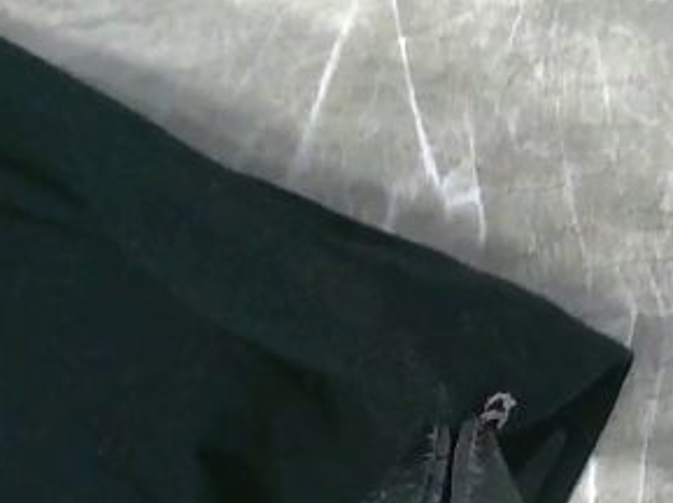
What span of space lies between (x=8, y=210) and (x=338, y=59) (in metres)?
0.091

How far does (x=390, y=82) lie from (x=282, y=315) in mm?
64

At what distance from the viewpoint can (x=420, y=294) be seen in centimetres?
21.4

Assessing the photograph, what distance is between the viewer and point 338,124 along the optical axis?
0.236 meters

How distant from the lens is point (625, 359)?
21.4cm

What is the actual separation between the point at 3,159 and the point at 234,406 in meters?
0.083

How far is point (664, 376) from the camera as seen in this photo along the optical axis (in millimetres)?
213

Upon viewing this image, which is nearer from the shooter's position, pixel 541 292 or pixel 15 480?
pixel 541 292

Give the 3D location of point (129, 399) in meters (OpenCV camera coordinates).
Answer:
(-0.051, 0.037, 0.236)

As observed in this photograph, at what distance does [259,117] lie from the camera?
0.793 ft

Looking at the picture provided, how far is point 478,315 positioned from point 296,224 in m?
0.049

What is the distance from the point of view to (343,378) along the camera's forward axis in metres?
0.220

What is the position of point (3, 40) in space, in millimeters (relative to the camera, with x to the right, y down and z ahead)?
(-82, -52, 250)

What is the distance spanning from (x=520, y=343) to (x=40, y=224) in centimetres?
12.3

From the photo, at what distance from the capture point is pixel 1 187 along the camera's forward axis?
245 mm

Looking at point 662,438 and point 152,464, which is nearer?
point 662,438

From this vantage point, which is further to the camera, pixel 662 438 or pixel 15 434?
pixel 15 434

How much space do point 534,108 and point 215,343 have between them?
97 mm

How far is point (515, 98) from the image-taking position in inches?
8.88

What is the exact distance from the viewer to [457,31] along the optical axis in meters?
0.230

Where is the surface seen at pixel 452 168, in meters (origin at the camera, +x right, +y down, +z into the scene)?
(0.029, -0.020, 0.229)
